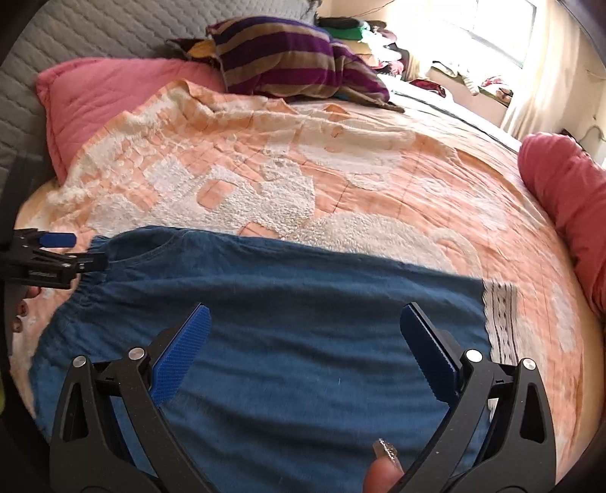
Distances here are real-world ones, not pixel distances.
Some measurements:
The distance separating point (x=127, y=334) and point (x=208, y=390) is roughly 9 centimetres.
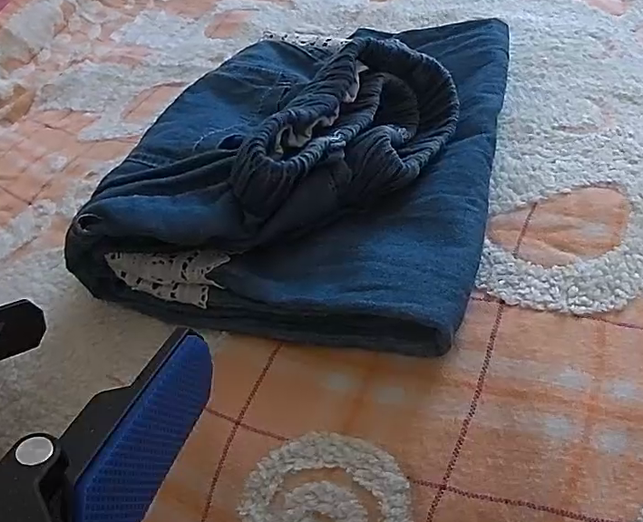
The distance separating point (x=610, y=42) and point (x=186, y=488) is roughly 37 centimetres.
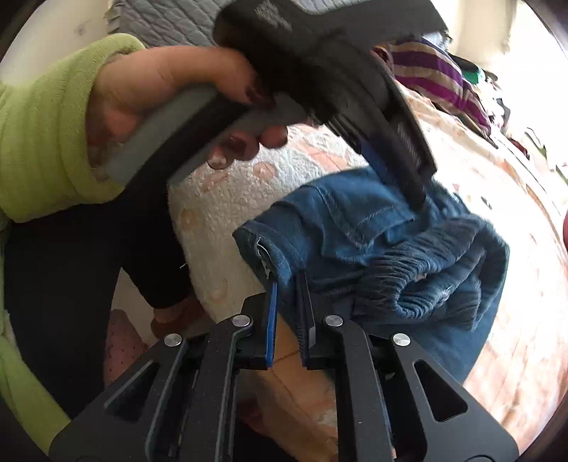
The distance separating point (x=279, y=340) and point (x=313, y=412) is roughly 6 centimetres.
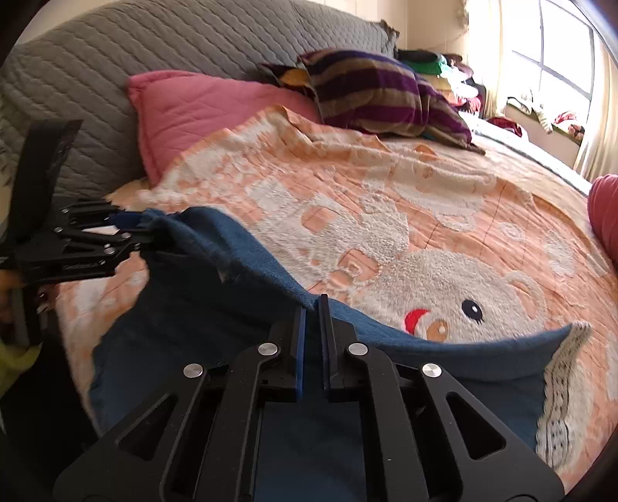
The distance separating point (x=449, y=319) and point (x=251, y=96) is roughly 61 centimetres.
